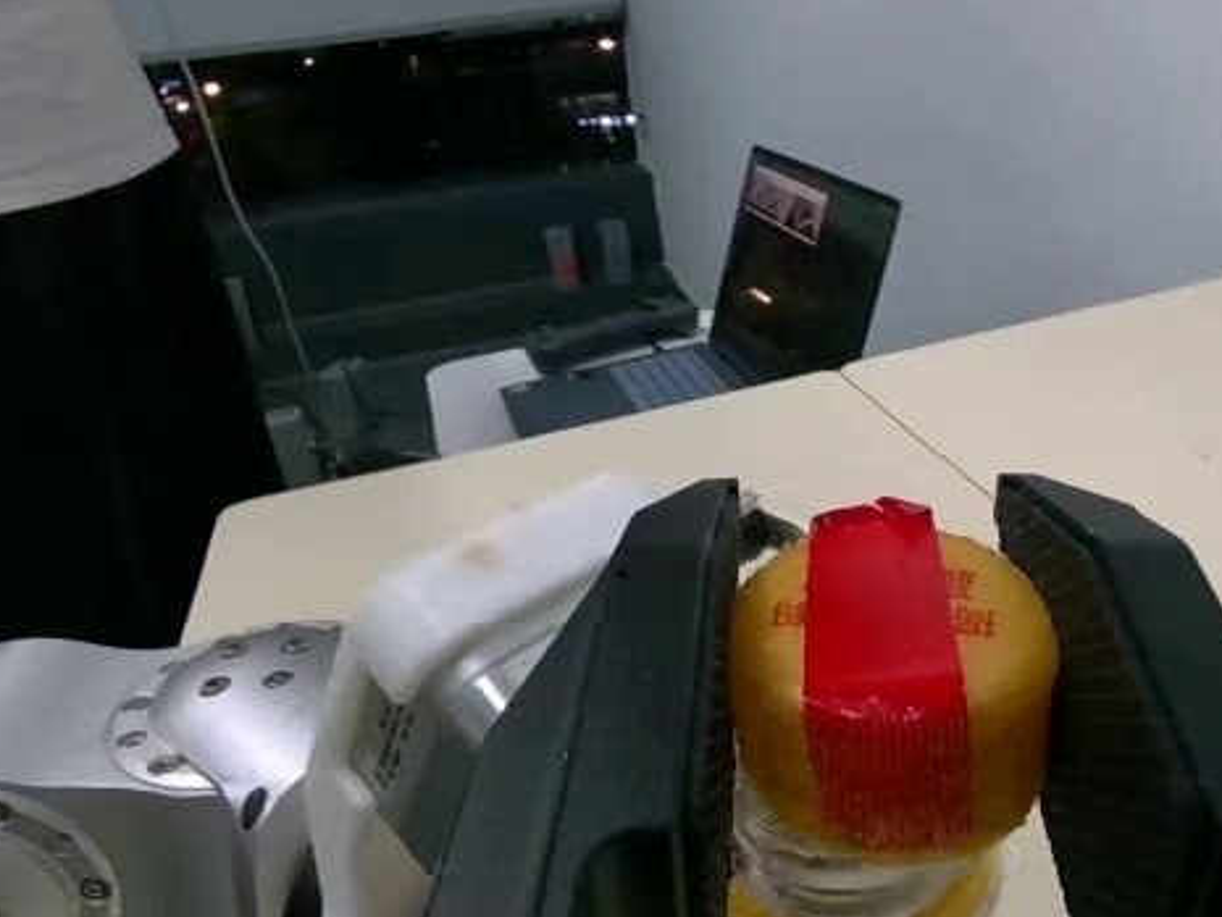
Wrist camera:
### Suppose one were moved onto the camera's line of sight to the other, both keeping their distances. Which of the yellow cap @ (1002, 629) or the laptop would do the blocking?
the yellow cap

### Where should a text box go to avoid covering the yellow cap @ (1002, 629), right or left?
left

### To set a cup down right next to the laptop, which side of the image should it go on, left or right?
right

### Does the laptop fall inside the right half of the frame?
yes

